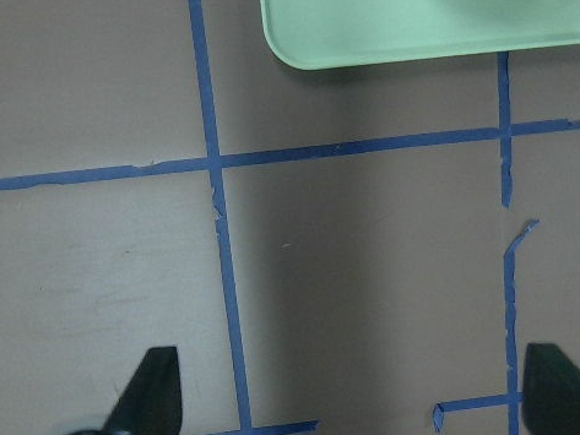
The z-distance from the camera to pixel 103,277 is 465 millimeters.
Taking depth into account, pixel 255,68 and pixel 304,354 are 239 millimeters apart.
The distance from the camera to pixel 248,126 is 451 millimeters.
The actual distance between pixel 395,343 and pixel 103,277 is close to 248 millimeters.
